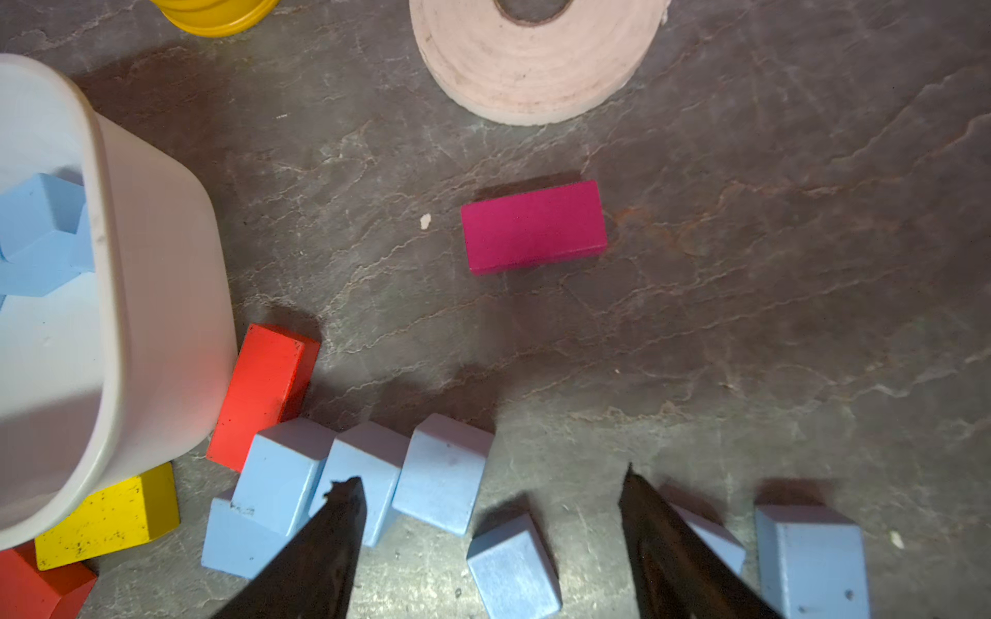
To carry the small blue block at [810, 544] over to the red block at [276, 357], should the arm head toward the right side of the frame? no
Which word, left or right, makes 'the red block at [276, 357] is not to the ___ of the gripper' false from the camera's view? left
To bring the small blue block at [810, 544] and the gripper together by moving only the small blue block at [810, 544], which way should it go in the camera view: right or left? left
